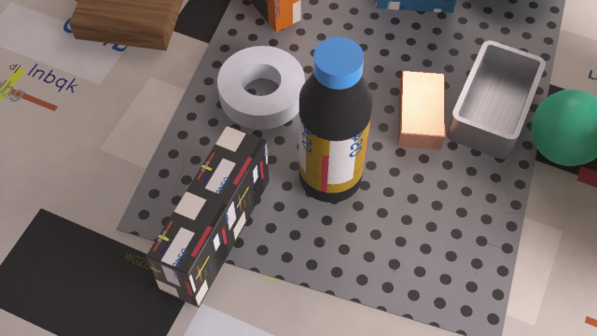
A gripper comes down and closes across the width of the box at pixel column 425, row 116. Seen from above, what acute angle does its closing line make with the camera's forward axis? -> 85 deg
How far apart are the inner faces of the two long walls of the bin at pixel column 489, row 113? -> 4 cm
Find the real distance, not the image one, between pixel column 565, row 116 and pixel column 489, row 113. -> 7 cm
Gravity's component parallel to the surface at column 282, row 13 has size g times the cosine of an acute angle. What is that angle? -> 0 deg
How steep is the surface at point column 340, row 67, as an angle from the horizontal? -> 0 deg
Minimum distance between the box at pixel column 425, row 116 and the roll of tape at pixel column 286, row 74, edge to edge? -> 8 cm
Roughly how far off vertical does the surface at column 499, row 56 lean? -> 0 deg
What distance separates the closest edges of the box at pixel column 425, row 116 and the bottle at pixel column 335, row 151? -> 3 cm
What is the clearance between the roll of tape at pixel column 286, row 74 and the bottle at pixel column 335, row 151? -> 3 cm
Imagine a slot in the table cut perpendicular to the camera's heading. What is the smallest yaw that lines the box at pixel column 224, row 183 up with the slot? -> 65 deg
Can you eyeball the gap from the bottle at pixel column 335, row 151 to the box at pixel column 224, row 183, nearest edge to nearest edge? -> 2 cm
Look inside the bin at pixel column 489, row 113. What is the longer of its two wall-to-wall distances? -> 8 cm
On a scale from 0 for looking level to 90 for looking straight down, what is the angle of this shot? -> 59 deg
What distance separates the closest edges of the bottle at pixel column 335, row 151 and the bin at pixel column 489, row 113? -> 7 cm
